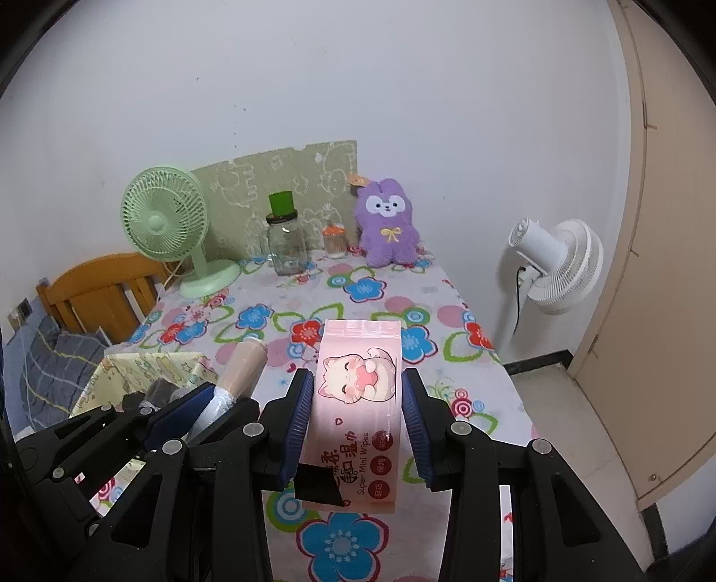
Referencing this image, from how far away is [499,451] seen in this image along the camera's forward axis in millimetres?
70

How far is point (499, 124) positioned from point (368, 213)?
0.47 metres

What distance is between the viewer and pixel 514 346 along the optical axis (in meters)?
1.07

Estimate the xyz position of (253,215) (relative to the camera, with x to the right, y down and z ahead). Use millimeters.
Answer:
(-271, -243, 672)

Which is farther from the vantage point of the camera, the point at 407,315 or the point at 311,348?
the point at 407,315

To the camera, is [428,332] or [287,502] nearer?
[287,502]

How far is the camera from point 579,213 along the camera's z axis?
0.70 m

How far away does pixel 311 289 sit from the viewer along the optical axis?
563mm

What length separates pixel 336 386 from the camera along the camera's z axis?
4.69 inches

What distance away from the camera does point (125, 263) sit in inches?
25.56

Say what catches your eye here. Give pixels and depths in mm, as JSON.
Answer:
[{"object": "white floor fan", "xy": [555, 268], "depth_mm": 591}]

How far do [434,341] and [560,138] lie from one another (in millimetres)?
796

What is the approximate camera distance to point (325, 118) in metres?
0.55

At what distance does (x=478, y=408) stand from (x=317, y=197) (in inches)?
23.63

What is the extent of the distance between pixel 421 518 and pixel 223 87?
0.88 metres

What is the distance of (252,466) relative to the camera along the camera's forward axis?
0.07 meters

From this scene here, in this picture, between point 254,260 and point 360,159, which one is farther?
point 254,260

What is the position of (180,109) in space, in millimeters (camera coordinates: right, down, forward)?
(-457, -514, 469)
